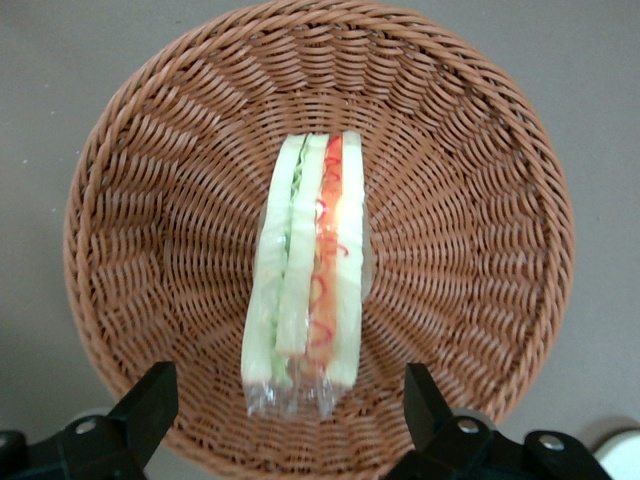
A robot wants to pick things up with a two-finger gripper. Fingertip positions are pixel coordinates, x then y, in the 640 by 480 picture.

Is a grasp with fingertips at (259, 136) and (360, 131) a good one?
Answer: No

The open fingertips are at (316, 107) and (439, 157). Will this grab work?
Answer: No

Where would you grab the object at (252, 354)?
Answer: [[238, 292], [373, 292]]

